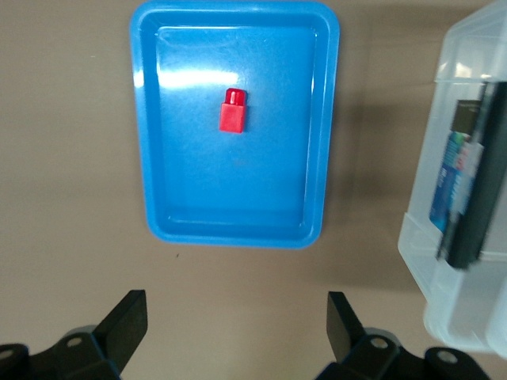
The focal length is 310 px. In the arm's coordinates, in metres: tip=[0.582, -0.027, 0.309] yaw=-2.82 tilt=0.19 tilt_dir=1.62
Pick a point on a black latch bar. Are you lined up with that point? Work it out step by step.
Black latch bar: at (475, 198)
Going straight down, the gripper lands at: (259, 177)
Offset right in the image ≈ 0.211 m
Offset up in the image ≈ 0.017 m, ignoring height (the point only appears below the landing spot because of the viewpoint)
Image right, in the arm's axes = (cos(yaw), sin(yaw)) = (cos(-2.82), sin(-2.82)) = (-0.949, -0.316)
Image up, in the arm's axes = (-sin(yaw), cos(yaw)) = (0.316, -0.949)
Move = offset right × image right + offset up × image up = 0.211 × (-0.949, -0.316) + 0.017 × (0.316, -0.949) = (-0.195, -0.083) m
New position = tip + move = (0.582, -0.027) + (-0.195, -0.083) = (0.387, -0.110) m
Distance to move = √((-0.195)² + (-0.083)²) = 0.212 m
Lined up (within 0.02 m)? 0.212 ≥ 0.02, so no
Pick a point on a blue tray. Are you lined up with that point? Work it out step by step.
Blue tray: at (235, 237)
Going straight down, the gripper lands at: (259, 177)
Offset right in the image ≈ -0.037 m
Offset up in the image ≈ -0.088 m
Image right, in the arm's axes = (cos(yaw), sin(yaw)) = (cos(-2.82), sin(-2.82)) = (-0.949, -0.316)
Image up, in the arm's axes = (-sin(yaw), cos(yaw)) = (0.316, -0.949)
Move = offset right × image right + offset up × image up = -0.037 × (-0.949, -0.316) + (-0.088) × (0.316, -0.949) = (0.007, 0.095) m
New position = tip + move = (0.582, -0.027) + (0.007, 0.095) = (0.589, 0.068) m
Distance to move = √(0.007² + 0.095²) = 0.095 m
Lined up (within 0.02 m)? 0.095 ≥ 0.02, so no
